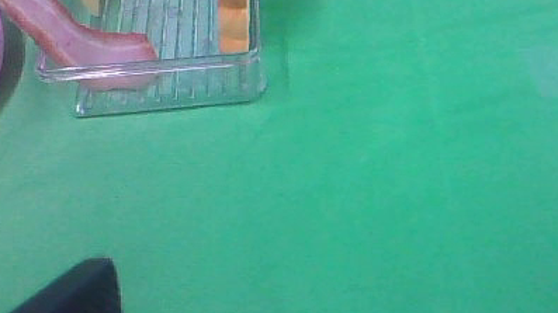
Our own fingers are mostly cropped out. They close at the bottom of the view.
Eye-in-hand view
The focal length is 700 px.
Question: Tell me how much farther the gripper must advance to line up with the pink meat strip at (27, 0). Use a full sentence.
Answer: Along the tool axis, the pink meat strip at (27, 0) sits beyond the tool tip by 315 mm.

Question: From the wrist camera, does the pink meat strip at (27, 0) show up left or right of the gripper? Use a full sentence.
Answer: Relative to the end effector, the pink meat strip at (27, 0) falls on the left.

